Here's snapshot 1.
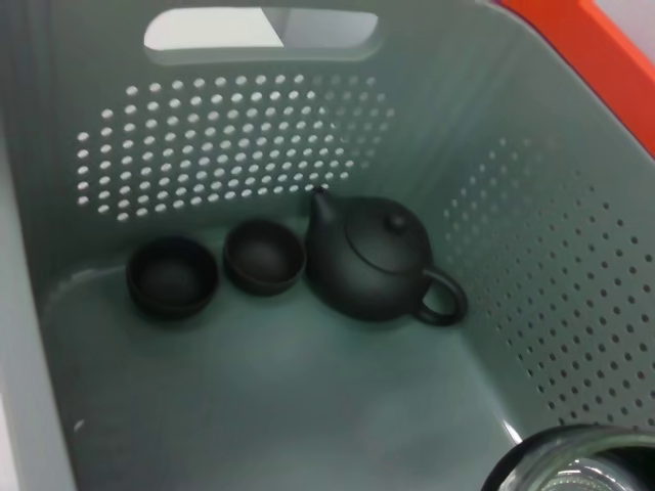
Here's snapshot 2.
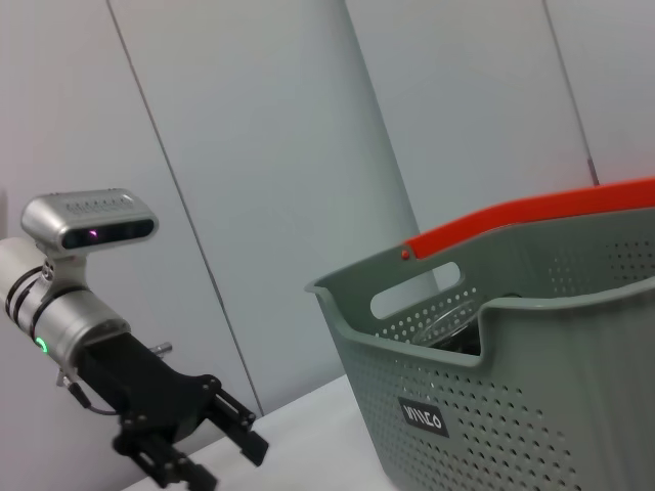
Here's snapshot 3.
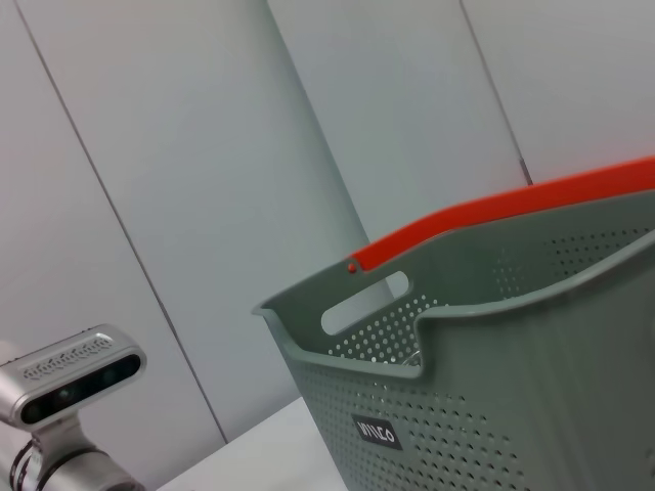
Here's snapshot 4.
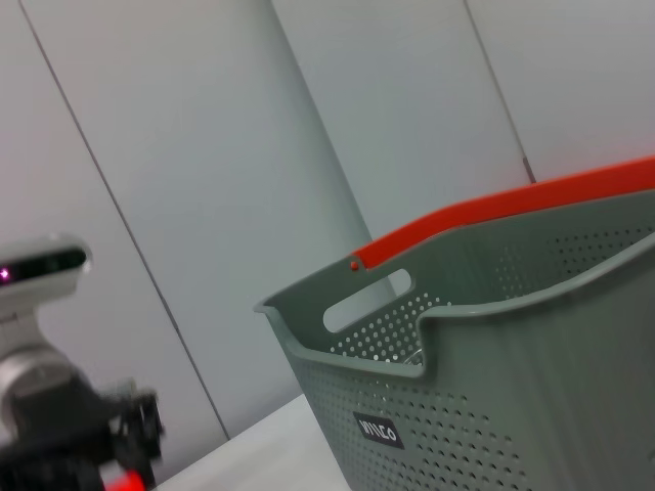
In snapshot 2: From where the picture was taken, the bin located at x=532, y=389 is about 31 cm away.
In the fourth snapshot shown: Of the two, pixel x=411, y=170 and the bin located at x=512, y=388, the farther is pixel x=411, y=170.
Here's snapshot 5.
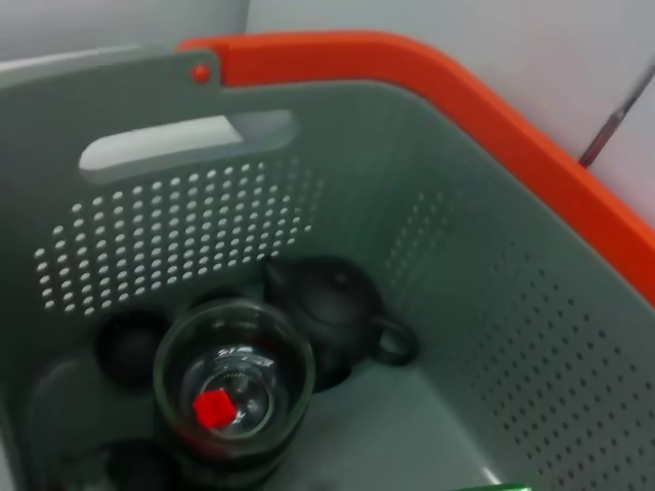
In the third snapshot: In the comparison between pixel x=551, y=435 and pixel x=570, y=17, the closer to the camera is pixel x=551, y=435.
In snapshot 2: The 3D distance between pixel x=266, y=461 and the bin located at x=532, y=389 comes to 46 cm.
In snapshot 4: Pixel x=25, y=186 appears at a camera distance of 78 cm.
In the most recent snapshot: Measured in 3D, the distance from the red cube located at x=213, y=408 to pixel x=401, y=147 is 18 cm.
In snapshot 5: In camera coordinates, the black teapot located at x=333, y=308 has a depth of 38 cm.
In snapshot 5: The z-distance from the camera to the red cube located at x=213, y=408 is 34 cm.
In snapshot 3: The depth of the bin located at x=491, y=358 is 29 cm.
